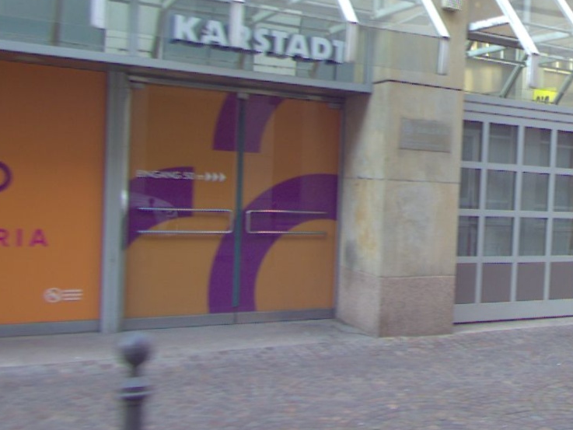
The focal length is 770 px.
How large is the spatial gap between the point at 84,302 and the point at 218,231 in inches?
52.2

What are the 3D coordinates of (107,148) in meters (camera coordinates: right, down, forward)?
(-1.53, -0.57, 7.36)

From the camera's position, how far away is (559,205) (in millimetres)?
8629

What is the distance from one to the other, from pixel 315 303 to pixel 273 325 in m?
0.59

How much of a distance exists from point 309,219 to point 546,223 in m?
2.69

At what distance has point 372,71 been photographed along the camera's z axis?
7359mm

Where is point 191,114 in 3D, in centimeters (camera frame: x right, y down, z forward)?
(-86, -91, 768)

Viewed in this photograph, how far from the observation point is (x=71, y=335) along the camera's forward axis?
7.39m

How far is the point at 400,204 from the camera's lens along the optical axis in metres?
7.32

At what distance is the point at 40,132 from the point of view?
724 centimetres

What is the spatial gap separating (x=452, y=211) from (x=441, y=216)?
0.69m

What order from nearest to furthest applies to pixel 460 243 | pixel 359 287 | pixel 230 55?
pixel 230 55
pixel 359 287
pixel 460 243

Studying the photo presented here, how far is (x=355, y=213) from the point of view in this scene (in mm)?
7648

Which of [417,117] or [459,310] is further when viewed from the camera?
[459,310]

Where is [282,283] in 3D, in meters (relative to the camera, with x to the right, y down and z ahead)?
(-0.01, 0.67, 8.10)

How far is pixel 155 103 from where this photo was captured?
7.54 metres

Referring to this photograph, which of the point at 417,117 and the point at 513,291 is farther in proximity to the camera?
the point at 513,291

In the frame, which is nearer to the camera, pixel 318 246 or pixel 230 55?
pixel 230 55

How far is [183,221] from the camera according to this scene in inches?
305

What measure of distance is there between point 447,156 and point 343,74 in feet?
4.16

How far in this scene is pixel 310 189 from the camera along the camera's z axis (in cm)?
817

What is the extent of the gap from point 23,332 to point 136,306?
3.05 feet

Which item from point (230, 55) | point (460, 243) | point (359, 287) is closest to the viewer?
point (230, 55)
